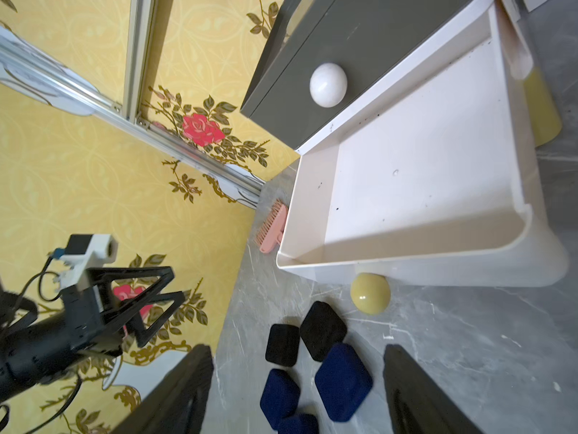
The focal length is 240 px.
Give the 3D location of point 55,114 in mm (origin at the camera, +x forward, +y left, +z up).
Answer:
(604, 568, 231)

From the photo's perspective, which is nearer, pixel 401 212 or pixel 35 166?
pixel 401 212

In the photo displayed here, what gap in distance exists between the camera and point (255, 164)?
2.514 feet

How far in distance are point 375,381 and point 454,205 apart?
187mm

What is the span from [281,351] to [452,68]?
37.9 cm

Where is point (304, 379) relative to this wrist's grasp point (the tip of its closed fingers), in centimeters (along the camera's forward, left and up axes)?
(24.1, -1.9, -15.9)

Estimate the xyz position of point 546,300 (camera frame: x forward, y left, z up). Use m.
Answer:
(0.174, -0.188, -0.056)

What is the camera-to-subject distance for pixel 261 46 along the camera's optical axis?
0.462m

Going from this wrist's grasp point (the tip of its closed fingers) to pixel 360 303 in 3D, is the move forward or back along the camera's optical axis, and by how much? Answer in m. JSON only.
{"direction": "forward", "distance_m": 0.082}

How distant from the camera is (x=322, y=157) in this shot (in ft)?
1.021

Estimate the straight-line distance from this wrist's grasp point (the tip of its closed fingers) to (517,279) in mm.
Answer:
125

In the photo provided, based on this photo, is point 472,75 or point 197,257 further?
point 197,257

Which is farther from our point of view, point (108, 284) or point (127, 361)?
point (127, 361)

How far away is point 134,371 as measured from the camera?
0.563 m

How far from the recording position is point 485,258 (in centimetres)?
11.0

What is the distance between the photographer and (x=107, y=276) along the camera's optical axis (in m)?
0.262

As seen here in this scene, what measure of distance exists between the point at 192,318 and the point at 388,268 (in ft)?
2.094

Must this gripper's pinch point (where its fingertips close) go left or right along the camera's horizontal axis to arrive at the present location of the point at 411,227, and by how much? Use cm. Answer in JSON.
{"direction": "right", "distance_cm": 9.9}

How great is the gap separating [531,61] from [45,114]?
872mm

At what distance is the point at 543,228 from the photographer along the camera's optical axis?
10.1cm

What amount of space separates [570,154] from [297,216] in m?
0.239

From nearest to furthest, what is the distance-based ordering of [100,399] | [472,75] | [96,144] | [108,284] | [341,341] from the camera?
[472,75], [108,284], [341,341], [100,399], [96,144]

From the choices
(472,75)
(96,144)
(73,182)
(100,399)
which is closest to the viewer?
(472,75)

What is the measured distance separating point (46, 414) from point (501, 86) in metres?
0.790

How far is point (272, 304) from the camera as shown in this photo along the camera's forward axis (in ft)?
1.558

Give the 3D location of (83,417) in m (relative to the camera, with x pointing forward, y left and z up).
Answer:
(0.502, 0.418, -0.380)

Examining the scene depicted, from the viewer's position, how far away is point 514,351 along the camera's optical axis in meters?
0.177
